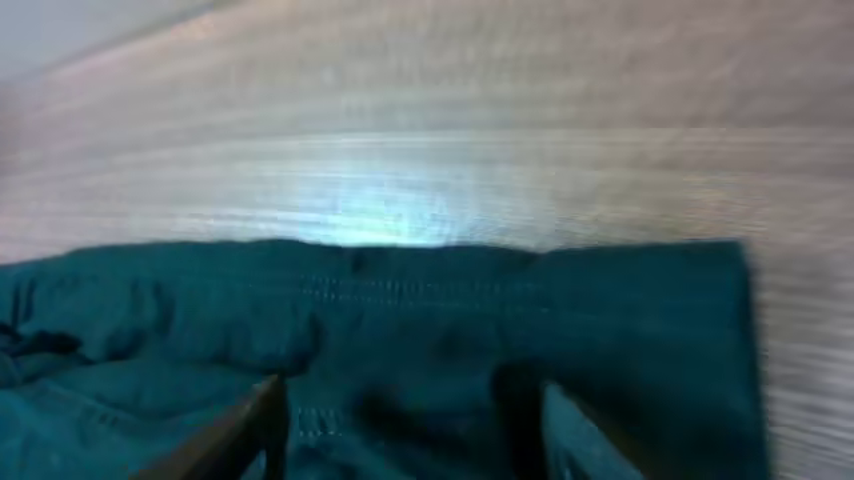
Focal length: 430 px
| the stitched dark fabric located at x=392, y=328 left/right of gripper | Left. |
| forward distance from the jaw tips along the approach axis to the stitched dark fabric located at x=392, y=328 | 5.6 centimeters. |
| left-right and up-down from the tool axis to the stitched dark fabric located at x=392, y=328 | Left 1.1 centimeters / down 2.3 centimeters. |
